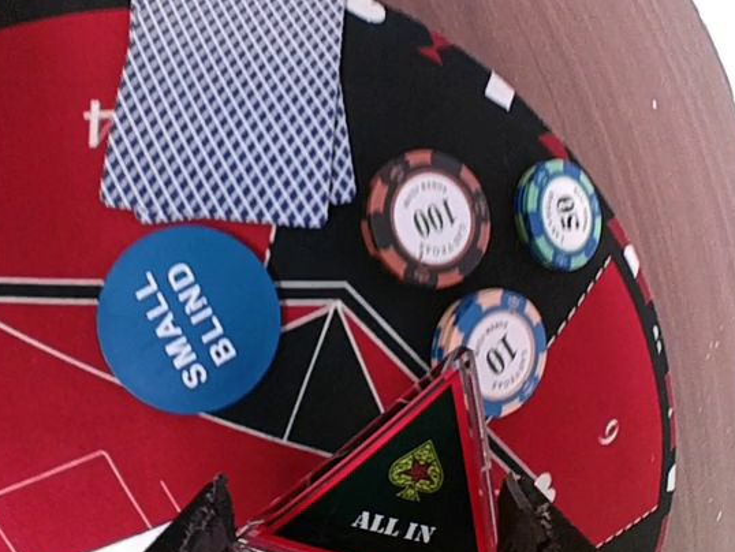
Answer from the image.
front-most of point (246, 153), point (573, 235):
point (246, 153)
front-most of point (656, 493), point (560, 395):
point (560, 395)
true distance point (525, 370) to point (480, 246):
0.044 meters
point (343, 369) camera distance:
0.131 meters
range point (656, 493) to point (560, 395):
0.107 meters
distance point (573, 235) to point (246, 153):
0.116 meters
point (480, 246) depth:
0.138 meters
